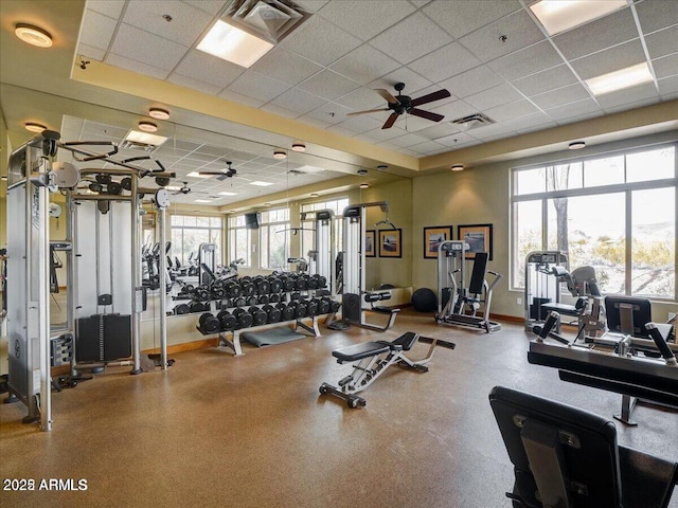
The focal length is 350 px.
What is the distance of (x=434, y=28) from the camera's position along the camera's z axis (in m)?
3.09

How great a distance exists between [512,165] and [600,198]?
1.50m

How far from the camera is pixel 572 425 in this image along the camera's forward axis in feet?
3.28

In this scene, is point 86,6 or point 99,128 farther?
point 99,128

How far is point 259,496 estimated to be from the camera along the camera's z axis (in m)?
1.94

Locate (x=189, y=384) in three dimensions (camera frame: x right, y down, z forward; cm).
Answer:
(-149, 130, 352)

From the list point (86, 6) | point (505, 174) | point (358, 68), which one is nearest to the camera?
point (86, 6)

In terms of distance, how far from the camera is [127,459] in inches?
89.8

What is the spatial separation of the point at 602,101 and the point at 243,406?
5.57 meters

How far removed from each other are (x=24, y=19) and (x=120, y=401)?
3004 mm

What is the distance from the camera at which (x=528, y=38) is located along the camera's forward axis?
325 cm

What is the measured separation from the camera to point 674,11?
2854 millimetres

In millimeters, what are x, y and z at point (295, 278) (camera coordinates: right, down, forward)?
(-692, 392, 5574)

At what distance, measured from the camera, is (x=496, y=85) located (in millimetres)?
4164

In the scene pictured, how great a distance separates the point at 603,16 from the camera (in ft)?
9.61

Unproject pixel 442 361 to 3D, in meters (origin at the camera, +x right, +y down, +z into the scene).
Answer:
(1.23, 1.28, 4.23)

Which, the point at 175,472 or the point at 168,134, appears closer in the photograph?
the point at 175,472

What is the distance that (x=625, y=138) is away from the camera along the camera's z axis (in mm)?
5254

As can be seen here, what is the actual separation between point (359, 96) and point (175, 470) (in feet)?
13.8

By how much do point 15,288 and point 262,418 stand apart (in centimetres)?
230

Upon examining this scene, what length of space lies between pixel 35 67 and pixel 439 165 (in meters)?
6.09

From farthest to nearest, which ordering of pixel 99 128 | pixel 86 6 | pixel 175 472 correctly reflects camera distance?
1. pixel 99 128
2. pixel 86 6
3. pixel 175 472

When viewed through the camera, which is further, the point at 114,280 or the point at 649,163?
the point at 649,163
